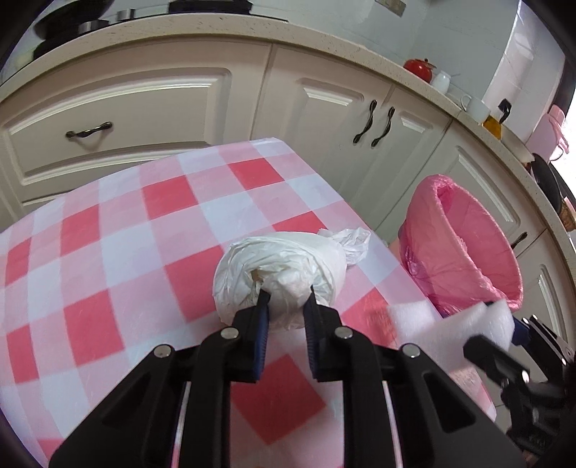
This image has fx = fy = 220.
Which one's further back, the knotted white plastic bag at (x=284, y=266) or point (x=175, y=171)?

Point (x=175, y=171)

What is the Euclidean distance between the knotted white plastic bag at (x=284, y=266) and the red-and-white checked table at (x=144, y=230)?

Around 154 mm

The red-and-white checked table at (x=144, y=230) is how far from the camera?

Around 184 mm

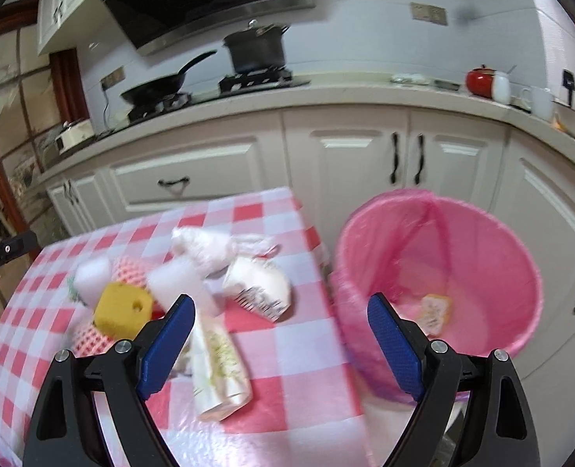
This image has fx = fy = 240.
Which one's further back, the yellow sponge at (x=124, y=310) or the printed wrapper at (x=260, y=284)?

The printed wrapper

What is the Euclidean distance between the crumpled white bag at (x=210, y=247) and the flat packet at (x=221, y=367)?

Around 159 mm

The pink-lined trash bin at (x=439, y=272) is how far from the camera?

Around 325 mm

